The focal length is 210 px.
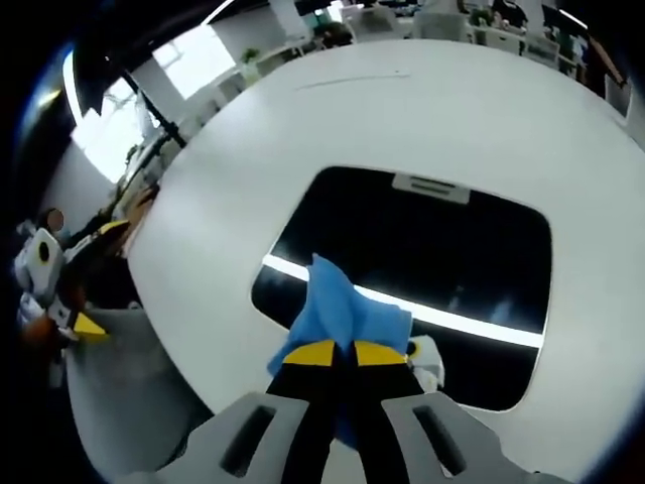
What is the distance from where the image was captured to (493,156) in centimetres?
16.2

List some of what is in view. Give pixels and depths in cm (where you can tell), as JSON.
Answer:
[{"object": "white round table", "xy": [302, 131], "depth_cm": 28.7}, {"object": "dark rectangular mirror", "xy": [423, 262]}, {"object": "blue cleaning cloth", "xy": [343, 313], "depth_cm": 11.3}]

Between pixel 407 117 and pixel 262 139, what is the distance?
24.1 cm

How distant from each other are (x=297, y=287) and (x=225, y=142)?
422mm

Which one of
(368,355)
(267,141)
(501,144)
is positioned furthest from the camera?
(267,141)

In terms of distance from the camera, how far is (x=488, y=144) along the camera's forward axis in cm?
17.1

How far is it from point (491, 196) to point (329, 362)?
0.573 ft

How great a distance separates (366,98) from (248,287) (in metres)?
0.329

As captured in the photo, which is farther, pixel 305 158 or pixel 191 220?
pixel 191 220

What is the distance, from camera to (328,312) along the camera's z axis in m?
0.115

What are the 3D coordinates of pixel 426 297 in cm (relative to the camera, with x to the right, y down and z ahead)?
(6.1, 3.4, 12.8)

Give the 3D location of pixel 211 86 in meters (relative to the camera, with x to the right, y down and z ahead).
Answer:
(-2.770, -3.621, 3.158)

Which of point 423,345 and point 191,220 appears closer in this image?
point 423,345

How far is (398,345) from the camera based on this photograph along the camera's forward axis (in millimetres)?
100

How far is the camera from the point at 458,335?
10.9cm

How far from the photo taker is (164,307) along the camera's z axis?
0.221 metres

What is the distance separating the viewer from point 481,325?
10.6 centimetres

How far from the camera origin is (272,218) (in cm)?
21.6
